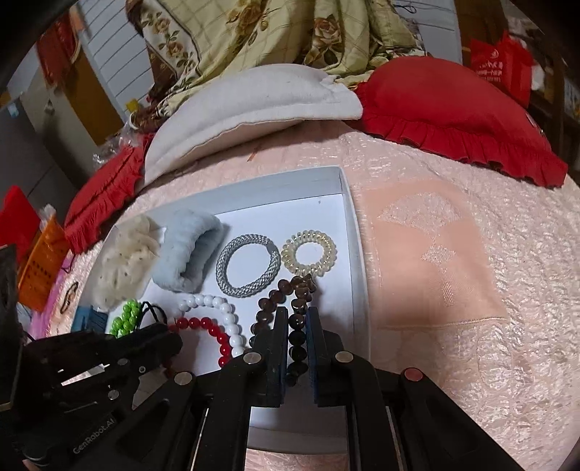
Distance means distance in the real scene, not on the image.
> Report the point-to-point distance between point (x=272, y=84) and point (x=178, y=191).
22.0 cm
> Tell me the distance from the camera to point (x=256, y=423).
11.5 cm
> Please identify which of point (x=273, y=434) and point (x=471, y=165) is nearest the camera.
point (x=273, y=434)
> Guess how far point (x=119, y=167) is from the lens.
31.7 cm
> Work out how far point (x=371, y=230) is from the camera's viewpoint.
17.4 cm
> Measure point (x=471, y=165) to point (x=119, y=167), straight line.
57.5 cm
> How much farther into the scene does point (x=178, y=191) lie than point (x=272, y=84)?
7.5 cm
